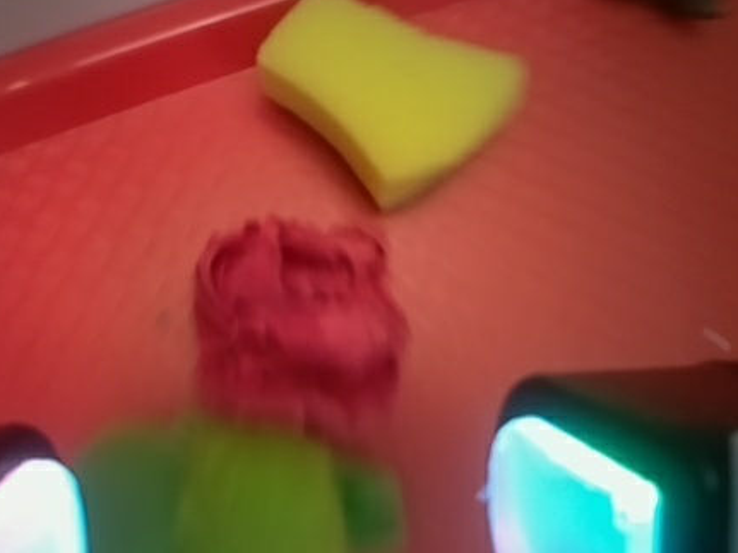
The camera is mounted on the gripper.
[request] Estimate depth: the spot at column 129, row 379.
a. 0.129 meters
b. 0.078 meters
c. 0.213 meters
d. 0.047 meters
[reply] a
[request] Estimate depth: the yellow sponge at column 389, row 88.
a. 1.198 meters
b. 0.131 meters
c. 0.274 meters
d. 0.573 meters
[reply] b
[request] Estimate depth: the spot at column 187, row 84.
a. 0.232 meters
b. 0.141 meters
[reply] b
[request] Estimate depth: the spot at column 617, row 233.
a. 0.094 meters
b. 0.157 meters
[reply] b
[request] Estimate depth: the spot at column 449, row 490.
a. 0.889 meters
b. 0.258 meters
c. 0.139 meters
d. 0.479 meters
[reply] c
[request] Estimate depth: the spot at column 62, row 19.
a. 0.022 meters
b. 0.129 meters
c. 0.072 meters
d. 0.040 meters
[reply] b
